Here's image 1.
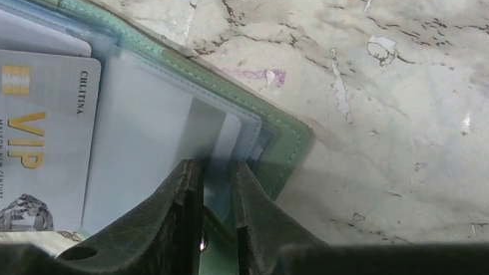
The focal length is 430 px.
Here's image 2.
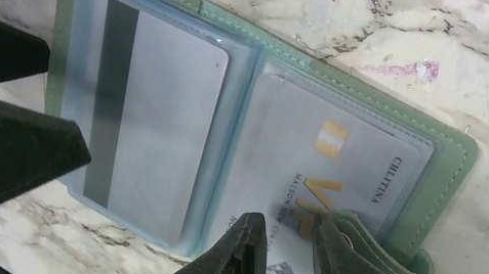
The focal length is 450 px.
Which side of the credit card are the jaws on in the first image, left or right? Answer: Right.
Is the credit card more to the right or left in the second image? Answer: Right.
